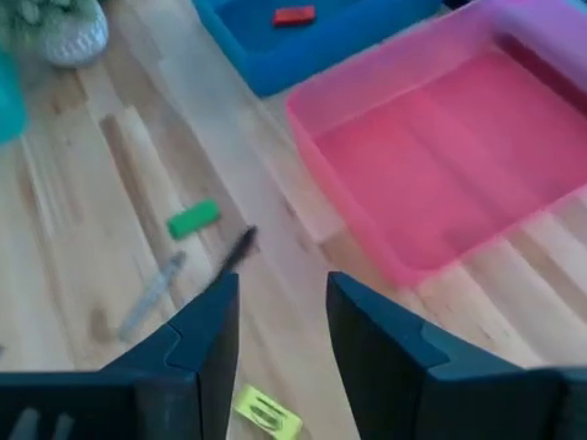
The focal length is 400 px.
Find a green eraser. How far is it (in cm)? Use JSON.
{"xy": [202, 213], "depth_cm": 36.7}
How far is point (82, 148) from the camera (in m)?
0.43
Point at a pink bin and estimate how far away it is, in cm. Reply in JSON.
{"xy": [457, 127], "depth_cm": 37.5}
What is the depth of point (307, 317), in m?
0.32
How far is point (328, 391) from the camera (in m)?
0.29
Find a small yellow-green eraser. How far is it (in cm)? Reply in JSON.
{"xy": [257, 407], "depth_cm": 28.8}
